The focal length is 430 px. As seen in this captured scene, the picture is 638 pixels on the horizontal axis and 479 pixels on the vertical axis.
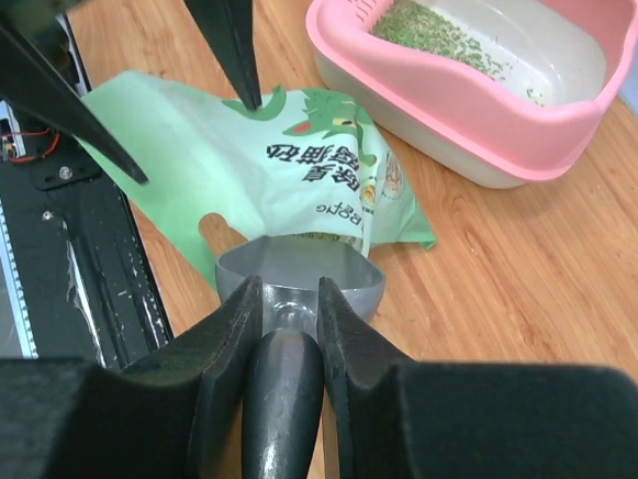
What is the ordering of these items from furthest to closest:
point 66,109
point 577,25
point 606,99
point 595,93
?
point 577,25
point 595,93
point 606,99
point 66,109

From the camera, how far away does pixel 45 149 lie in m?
0.466

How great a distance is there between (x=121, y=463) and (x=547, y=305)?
21.59 inches

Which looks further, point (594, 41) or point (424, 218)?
point (594, 41)

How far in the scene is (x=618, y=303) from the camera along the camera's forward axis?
521mm

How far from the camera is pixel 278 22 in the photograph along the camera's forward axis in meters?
0.590

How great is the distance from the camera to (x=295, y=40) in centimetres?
58.4

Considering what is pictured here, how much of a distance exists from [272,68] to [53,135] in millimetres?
279

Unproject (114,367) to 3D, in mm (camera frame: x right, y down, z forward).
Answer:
(-199, 124, 410)

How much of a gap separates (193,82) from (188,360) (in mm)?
526

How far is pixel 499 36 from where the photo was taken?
619 millimetres

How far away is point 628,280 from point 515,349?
18.8cm

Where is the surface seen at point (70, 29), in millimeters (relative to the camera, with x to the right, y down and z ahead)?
(-323, -273, 538)

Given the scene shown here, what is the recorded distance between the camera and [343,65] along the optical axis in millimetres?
475

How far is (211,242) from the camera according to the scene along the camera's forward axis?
295 millimetres

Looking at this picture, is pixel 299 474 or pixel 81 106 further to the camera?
pixel 81 106

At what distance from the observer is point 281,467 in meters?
0.097
